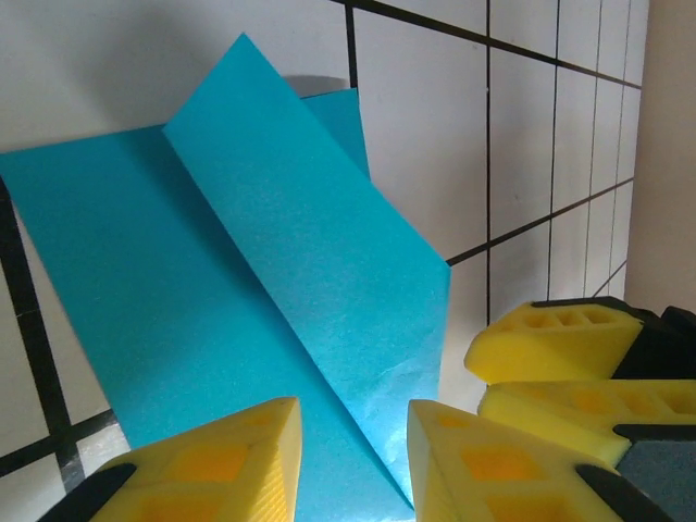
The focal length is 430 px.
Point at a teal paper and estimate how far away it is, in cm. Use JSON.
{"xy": [359, 285], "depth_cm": 12.3}
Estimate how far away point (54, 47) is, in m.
0.080
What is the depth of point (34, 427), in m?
0.085
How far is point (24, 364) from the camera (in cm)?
8.2
